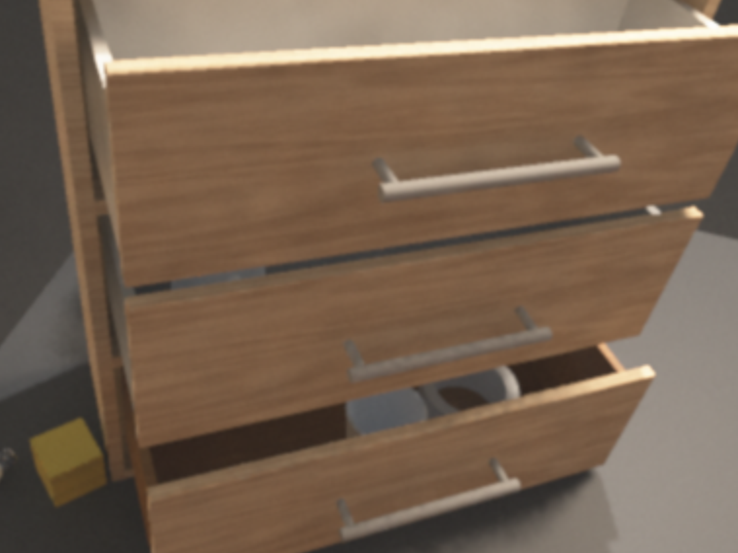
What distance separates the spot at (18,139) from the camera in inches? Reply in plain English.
The z-distance from the camera to the spot at (18,139) is 87.4 inches.
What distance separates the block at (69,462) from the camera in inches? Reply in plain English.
The z-distance from the camera to the block at (69,462) is 28.2 inches.
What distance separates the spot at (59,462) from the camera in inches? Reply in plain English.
The z-distance from the camera to the spot at (59,462) is 28.1 inches.
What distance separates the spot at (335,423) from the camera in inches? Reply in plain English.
The z-distance from the camera to the spot at (335,423) is 32.6 inches.
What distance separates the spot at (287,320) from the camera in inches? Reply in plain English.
The z-distance from the camera to the spot at (287,320) is 21.9 inches.
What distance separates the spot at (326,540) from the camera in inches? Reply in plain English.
The z-distance from the camera to the spot at (326,540) is 28.4 inches.
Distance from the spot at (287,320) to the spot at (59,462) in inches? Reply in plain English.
The straight-line distance between the spot at (59,462) and the spot at (287,320) is 11.9 inches.
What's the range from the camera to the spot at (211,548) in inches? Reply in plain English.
The distance between the lens and the spot at (211,548) is 25.8 inches.
